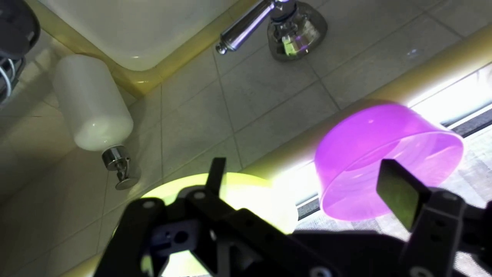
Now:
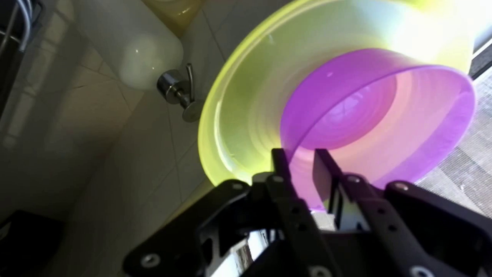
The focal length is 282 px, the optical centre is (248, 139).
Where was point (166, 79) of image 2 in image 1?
[112, 153]
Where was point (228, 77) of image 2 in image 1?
hidden
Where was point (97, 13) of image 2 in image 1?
[69, 82]
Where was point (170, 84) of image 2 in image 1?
[113, 158]
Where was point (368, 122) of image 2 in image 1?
hidden
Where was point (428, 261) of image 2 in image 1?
on the gripper
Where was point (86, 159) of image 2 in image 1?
[24, 172]
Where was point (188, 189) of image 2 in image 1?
[104, 243]
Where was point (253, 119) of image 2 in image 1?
hidden
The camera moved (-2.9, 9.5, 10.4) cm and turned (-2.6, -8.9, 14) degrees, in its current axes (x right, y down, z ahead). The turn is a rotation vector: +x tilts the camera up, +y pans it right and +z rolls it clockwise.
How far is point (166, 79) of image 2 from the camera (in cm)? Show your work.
Match in image 1: (112, 153)
Lens distortion: small
Without the rotation = (112, 153) rotated by (2.6, 8.9, -14) degrees = (168, 165)
Disparity in y = 165 − 79 = 86 px
Pixels from centre = 165 − 139 = 26 px
Depth = (focal length × move down − pixels from centre × move ahead) ÷ disparity = (282 × 9.5 − 26 × 10.4) ÷ 86 = (2679 − 270.4) ÷ 86 = 2408.6 ÷ 86 = 28.0 cm
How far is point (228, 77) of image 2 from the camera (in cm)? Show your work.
Match in image 1: hidden, so can't triangulate
Depth ≈ 15.8 cm
